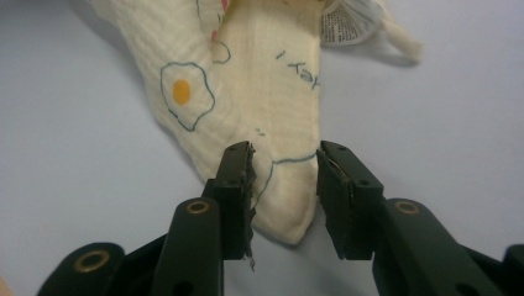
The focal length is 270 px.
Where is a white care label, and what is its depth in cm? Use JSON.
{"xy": [351, 16], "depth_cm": 14.8}
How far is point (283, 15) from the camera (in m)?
0.155
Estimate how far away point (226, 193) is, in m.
0.071
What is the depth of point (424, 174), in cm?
11.8
